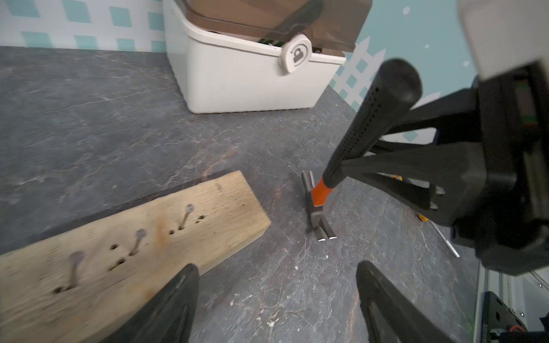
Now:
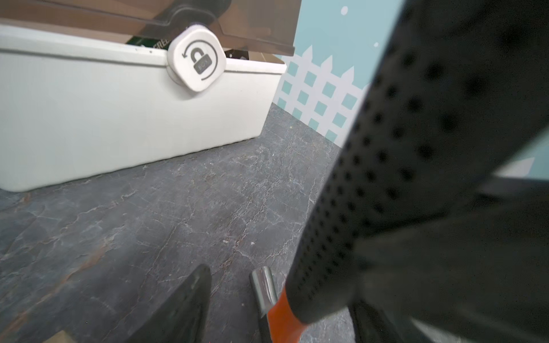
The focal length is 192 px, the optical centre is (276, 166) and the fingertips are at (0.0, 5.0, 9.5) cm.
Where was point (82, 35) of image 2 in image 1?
[242, 38]
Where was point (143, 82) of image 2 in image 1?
[265, 64]
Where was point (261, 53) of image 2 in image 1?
[330, 49]
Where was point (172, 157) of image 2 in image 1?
[259, 111]
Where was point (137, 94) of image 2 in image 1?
[260, 70]
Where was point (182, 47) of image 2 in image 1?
[291, 48]
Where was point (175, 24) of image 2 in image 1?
[290, 33]
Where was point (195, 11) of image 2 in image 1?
[301, 25]
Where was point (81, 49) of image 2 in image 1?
[247, 47]
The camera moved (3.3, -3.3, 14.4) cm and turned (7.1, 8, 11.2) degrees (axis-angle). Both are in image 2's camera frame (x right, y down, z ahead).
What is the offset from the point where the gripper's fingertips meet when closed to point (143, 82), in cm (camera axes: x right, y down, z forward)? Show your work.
In image 1: (265, 64)
Lens distortion: small
Without the rotation = (265, 64) rotated by (-7.1, -8, -11.2) degrees = (222, 97)
Disparity in x = 222 − 143 = 79 px
Pixels from centre = 222 − 276 = -54 px
Depth = (focal length × move right − pixels from centre × move ahead) ÷ disparity = (192 × 3.3 − (-54) × 14.4) ÷ 79 = (633.6 − (-777.6)) ÷ 79 = 1411.2 ÷ 79 = 17.9 cm
Right of the camera ≈ -12.5 cm
Down from the camera ≈ -7.3 cm
From the fingertips = (right, down, depth) − fingertips = (-12.5, -7.3, 17.9) − (0.0, 5.0, 9.5) = (-12.5, -12.3, 8.4) cm
Between the fingers? no
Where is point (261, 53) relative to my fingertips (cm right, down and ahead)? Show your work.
In image 1: (330, 49)
Lens distortion: small, but non-square pixels can throw off triangulation
Depth ≈ 24.9 cm
Right of the camera ≈ -2.0 cm
Down from the camera ≈ -13.8 cm
From the fingertips = (right, down, depth) − fingertips = (-2.0, -13.8, 24.9) − (0.0, 5.0, 9.5) = (-2.0, -18.8, 15.4) cm
Between the fingers? no
